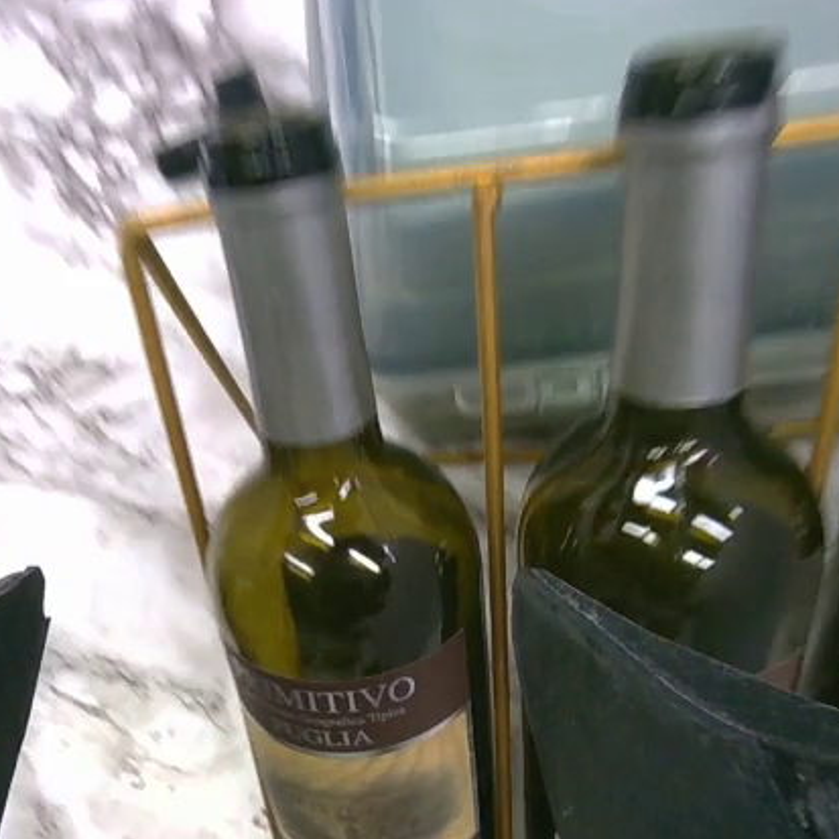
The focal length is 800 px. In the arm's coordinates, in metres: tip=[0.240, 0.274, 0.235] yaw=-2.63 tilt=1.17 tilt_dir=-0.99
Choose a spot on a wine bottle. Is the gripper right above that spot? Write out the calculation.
Wine bottle: pixel (344, 563)
Spot straight below the gripper: (311, 620)
Offset right in the image ≈ 0.009 m
Offset up in the image ≈ 0.012 m
Image right, in the arm's axes = (cos(yaw), sin(yaw)) = (cos(-2.63), sin(-2.63)) = (-0.872, -0.490)
Image up, in the arm's axes = (-sin(yaw), cos(yaw)) = (0.490, -0.872)
Move = offset right * image right + offset up * image up = 0.009 * (-0.872, -0.490) + 0.012 * (0.490, -0.872) = (-0.002, -0.015) m
Target = tip + move = (0.240, 0.274) + (-0.002, -0.015) = (0.238, 0.259) m
Distance to move = sqrt((-0.002)^2 + (-0.015)^2) = 0.015 m
Lined up (within 0.02 m)? 0.015 < 0.02, so yes
